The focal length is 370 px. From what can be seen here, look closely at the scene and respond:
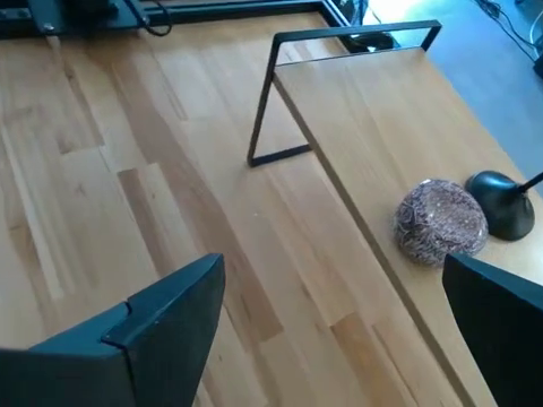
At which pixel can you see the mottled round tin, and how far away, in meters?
(441, 222), 0.240 meters

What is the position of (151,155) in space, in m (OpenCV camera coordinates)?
(-0.136, -0.055, 0.432)

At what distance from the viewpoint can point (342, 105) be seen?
1.082 feet

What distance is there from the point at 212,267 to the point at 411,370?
0.356 metres

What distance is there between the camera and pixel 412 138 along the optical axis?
1.082ft

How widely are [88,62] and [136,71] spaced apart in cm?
5.5

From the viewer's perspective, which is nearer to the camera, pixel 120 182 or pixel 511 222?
pixel 511 222

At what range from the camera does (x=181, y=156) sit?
1.444ft

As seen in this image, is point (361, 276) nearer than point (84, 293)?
No

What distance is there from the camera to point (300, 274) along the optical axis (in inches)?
15.70

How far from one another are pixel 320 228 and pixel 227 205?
0.111 meters

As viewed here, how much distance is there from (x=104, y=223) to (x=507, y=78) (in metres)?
2.788

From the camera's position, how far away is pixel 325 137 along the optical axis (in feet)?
1.006

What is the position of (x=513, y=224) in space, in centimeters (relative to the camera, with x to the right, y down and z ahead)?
(20.5, 1.8, 29.1)

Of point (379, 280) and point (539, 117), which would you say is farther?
point (539, 117)

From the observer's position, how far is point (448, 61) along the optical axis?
7.451 ft

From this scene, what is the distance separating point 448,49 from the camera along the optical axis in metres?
2.338

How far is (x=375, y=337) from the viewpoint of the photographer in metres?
0.381
